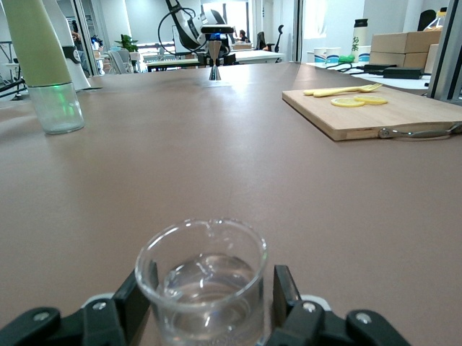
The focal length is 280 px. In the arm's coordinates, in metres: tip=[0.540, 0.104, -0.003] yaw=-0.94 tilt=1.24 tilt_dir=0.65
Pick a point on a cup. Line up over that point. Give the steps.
Cup: pixel (199, 269)
Going straight down, the gripper lands at: (214, 275)
Error right in the picture ≈ -0.006 m
Error up in the picture ≈ -0.014 m, ignoring height (the point only appears above the landing spot because of the viewpoint)
Picture right, in the arm's axes = (cos(yaw), sin(yaw)) = (cos(-0.94), sin(-0.94)) = (0.590, -0.808)
Picture up, in the arm's axes = (-sin(yaw), cos(yaw)) = (0.808, 0.590)
Move = error right × picture right + error up × picture up = -0.006 × (0.590, -0.808) + (-0.014) × (0.808, 0.590) = (-0.015, -0.003) m
Target = tip + move = (0.540, 0.104) + (-0.015, -0.003) = (0.525, 0.101) m
Distance to move = √((-0.015)² + (-0.003)²) = 0.015 m
Lined up before moving (within 0.02 m)? 0.015 < 0.02, so yes
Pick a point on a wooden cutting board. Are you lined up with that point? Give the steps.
Wooden cutting board: pixel (408, 112)
Going straight down, the gripper lands at: (214, 275)
Error right in the picture ≈ 0.287 m
Error up in the picture ≈ 0.302 m
Picture right, in the arm's axes = (cos(yaw), sin(yaw)) = (cos(-0.94), sin(-0.94)) = (0.590, -0.808)
Picture up, in the arm's axes = (-sin(yaw), cos(yaw)) = (0.808, 0.590)
Move = error right × picture right + error up × picture up = 0.287 × (0.590, -0.808) + 0.302 × (0.808, 0.590) = (0.413, -0.054) m
Target = tip + move = (0.540, 0.104) + (0.413, -0.054) = (0.953, 0.050) m
Distance to move = √(0.413² + (-0.054)²) = 0.417 m
Lined up (within 0.02 m)? 0.417 ≥ 0.02, so no
